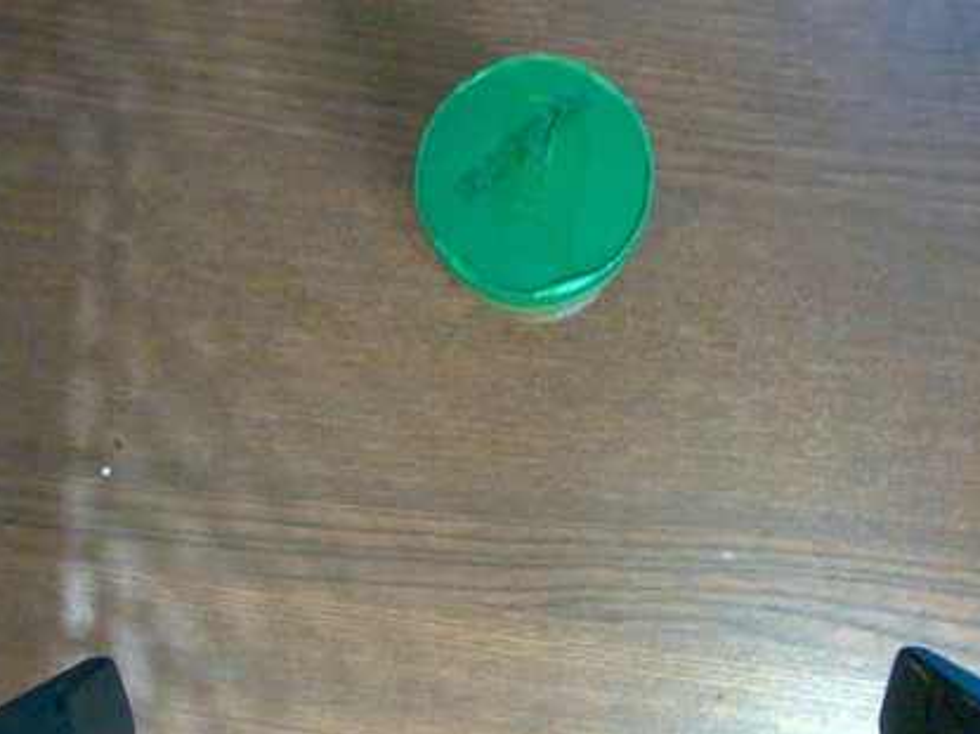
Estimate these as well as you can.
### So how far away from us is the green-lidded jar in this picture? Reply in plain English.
The camera is separated from the green-lidded jar by 210 millimeters.

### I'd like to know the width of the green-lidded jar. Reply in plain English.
The width across the green-lidded jar works out to 66 millimeters.

